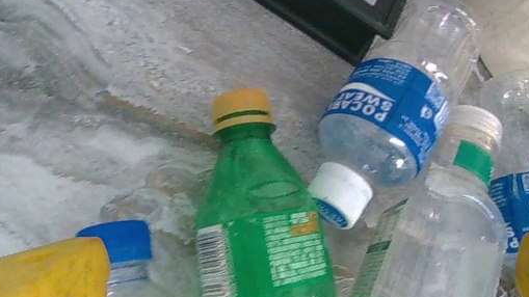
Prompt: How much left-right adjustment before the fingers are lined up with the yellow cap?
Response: 3.3 centimetres to the left

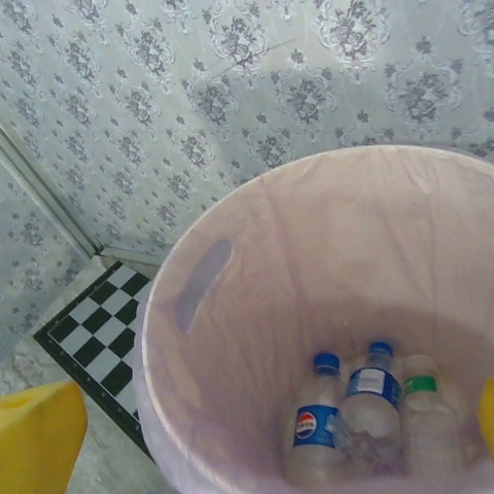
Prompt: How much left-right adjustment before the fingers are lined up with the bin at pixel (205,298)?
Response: 5.8 centimetres to the left

